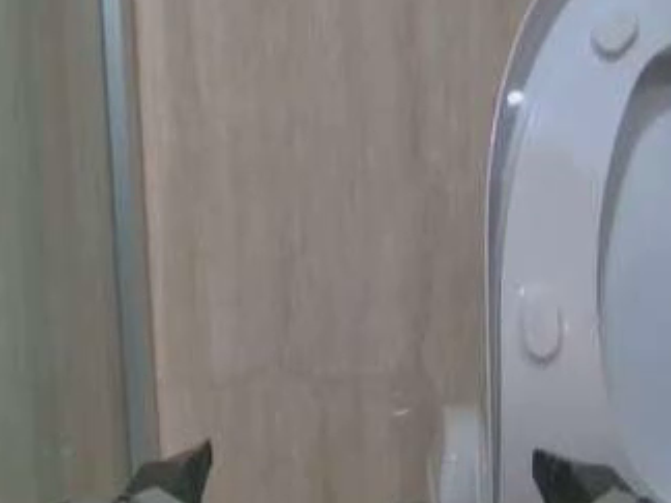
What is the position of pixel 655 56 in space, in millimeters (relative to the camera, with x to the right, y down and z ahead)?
(258, -117, 532)

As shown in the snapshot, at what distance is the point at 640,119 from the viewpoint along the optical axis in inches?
21.93

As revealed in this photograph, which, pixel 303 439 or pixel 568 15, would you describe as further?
pixel 303 439

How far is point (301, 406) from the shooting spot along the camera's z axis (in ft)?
2.783

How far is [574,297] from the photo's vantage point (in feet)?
1.667

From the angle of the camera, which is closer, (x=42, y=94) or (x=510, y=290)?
(x=510, y=290)

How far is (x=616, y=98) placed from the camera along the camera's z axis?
0.531 m

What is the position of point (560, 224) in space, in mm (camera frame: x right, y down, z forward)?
(176, -15, 520)

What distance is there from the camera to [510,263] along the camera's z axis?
0.519 m

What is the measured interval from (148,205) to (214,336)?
0.148m

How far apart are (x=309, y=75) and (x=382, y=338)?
0.847 feet

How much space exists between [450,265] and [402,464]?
19.8 centimetres

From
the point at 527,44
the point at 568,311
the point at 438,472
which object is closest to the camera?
the point at 568,311

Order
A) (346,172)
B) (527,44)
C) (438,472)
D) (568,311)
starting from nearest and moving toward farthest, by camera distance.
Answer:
(568,311) < (527,44) < (438,472) < (346,172)

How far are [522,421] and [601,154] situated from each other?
6.71 inches

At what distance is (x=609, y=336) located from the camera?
1.825 ft

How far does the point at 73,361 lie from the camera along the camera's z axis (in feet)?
2.551

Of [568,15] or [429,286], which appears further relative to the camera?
[429,286]

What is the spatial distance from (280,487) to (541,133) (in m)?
0.495

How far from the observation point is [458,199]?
2.681 ft

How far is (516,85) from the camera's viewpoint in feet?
1.828

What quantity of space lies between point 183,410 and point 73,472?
0.464ft

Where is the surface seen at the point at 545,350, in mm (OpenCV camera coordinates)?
(159, 56, 500)
